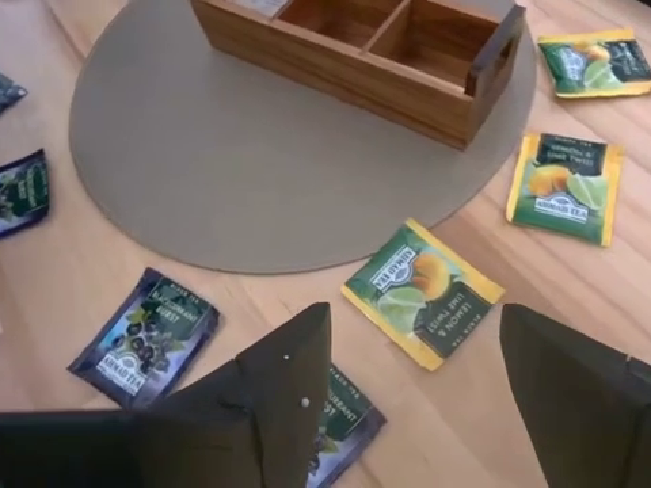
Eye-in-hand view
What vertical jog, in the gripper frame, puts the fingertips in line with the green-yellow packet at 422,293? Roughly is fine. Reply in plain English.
For the arm to point straight at the green-yellow packet at 422,293, its up/down shift in gripper coordinates is 6 centimetres down.
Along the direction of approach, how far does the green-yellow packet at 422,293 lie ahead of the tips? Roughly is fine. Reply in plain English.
Counting only the direction the gripper points, the green-yellow packet at 422,293 is ahead of the jaw tips by 14 centimetres.
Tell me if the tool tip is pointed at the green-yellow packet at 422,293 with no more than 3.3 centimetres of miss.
no
